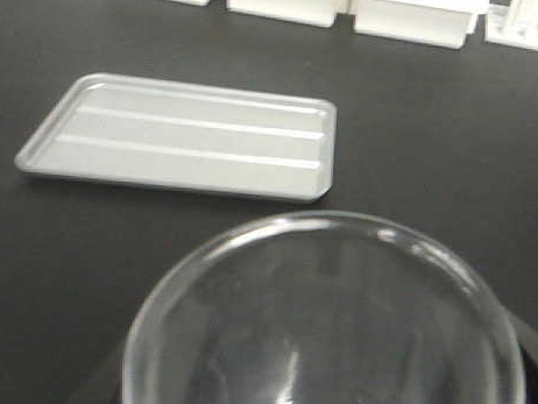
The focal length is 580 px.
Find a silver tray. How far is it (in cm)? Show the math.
Location: (183, 136)
Endpoints: (42, 121), (333, 152)
Span in pixels = √((333 − 42)² + (152 − 121)²) = 293 px
True span ≈ 23.7 cm
Distance from the camera = focal length × true span ÷ span in pixels = 580 × 23.7 ÷ 293 = 46.9 cm
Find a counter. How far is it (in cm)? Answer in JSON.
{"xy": [473, 190], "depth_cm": 47.5}
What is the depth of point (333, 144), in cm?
49.0
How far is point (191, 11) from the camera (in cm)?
69.5
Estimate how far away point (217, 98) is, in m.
0.54
